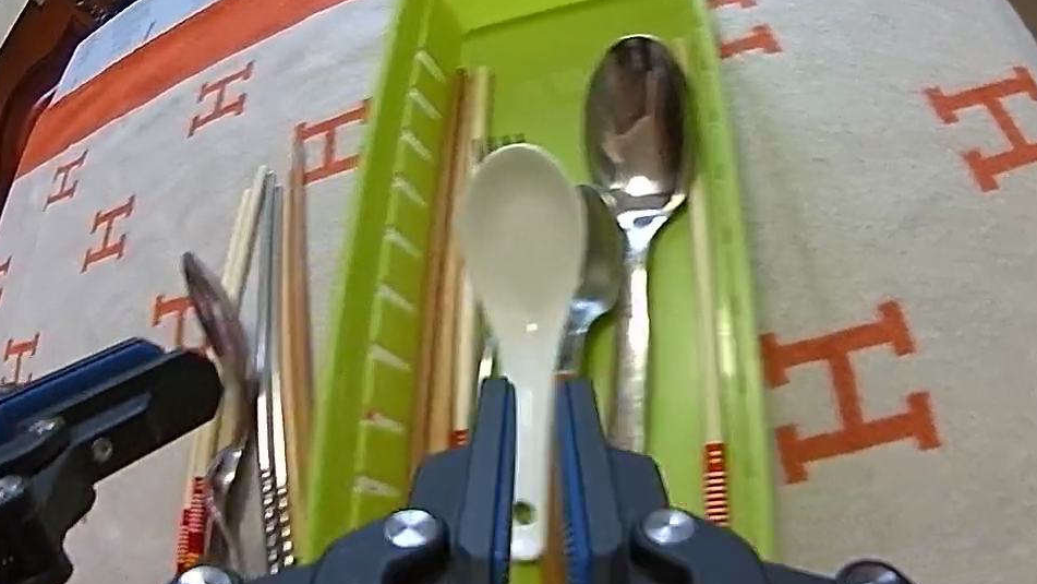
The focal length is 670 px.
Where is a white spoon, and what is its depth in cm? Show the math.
Position in the image: (520, 227)
Edge pixels: (522, 144), (522, 560)
Span in the image = 560 − 144 = 416 px
Actual span ≈ 12.5 cm
Distance = focal length × actual span / span in the image = 670 × 12.5 / 416 = 20.1 cm
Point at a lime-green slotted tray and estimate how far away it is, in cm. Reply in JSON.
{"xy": [527, 1], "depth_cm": 28.2}
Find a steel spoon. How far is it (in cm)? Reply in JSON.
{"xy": [636, 105], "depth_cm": 21.1}
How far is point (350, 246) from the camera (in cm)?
19.8
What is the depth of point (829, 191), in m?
0.200
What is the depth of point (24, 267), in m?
0.378
